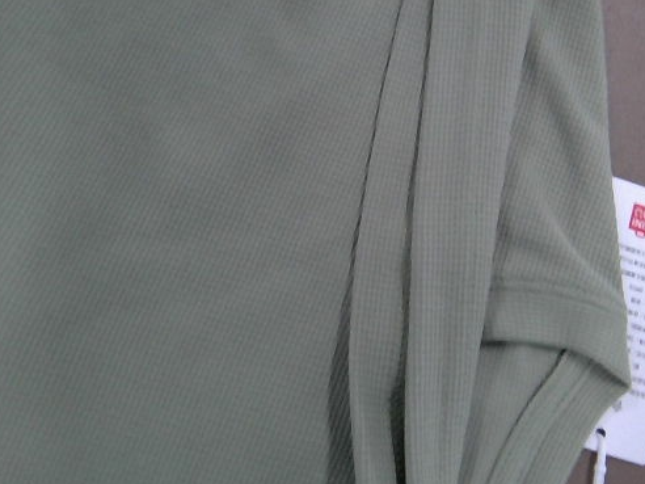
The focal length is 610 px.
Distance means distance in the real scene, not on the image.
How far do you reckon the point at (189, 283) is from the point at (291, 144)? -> 6.1 centimeters
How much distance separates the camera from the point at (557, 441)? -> 20.7 centimeters
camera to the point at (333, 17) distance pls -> 22.6 centimeters
